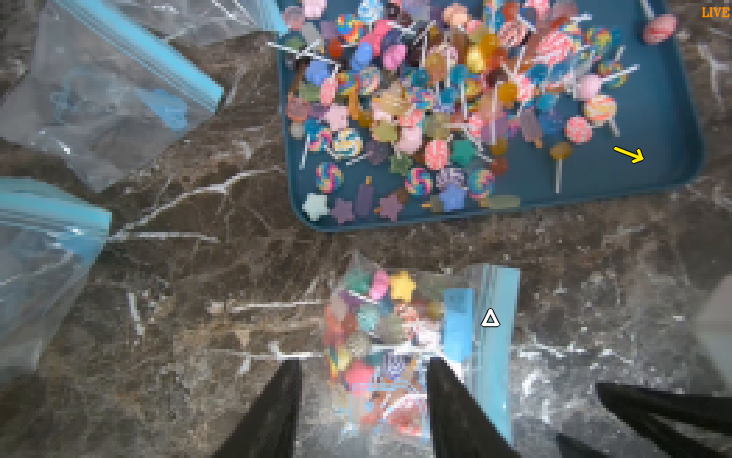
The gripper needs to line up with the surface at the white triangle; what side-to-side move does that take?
8.9 cm right
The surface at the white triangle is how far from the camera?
17.7 cm
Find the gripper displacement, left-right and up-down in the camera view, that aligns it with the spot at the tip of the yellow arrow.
26.2 cm right / 3.5 cm up
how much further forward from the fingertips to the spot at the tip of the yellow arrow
17.9 cm
